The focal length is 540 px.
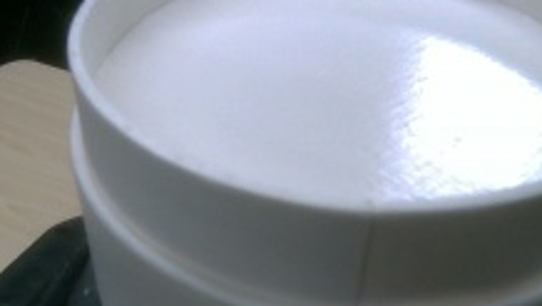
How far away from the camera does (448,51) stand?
74 millimetres

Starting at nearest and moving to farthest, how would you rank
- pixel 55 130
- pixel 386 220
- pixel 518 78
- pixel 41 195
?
pixel 386 220
pixel 518 78
pixel 41 195
pixel 55 130

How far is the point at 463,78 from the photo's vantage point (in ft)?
0.23

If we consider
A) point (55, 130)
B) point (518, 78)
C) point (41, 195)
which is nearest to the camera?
point (518, 78)

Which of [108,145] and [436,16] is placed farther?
[436,16]

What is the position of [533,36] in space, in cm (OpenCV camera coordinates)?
(3.6, -1.6, 7.6)

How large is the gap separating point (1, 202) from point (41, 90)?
6.20 inches

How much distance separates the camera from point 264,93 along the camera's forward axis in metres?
0.07

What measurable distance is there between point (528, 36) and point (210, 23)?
44 millimetres

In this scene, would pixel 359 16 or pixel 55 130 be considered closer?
pixel 359 16

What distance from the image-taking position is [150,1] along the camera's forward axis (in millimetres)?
78

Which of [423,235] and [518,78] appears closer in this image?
[423,235]

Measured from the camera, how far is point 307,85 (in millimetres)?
69

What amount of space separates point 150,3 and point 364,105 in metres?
0.04

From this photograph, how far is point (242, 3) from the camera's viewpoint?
0.08m

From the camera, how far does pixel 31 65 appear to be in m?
0.57

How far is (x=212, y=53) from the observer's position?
73 millimetres

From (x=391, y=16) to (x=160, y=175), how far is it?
48mm

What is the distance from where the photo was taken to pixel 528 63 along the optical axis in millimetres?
72

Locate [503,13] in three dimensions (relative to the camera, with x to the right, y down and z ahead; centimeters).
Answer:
(3.4, -2.0, 8.0)

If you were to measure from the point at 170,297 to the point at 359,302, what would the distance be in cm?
1.9

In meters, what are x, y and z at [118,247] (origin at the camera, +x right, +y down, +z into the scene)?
(-0.016, 0.010, 0.055)
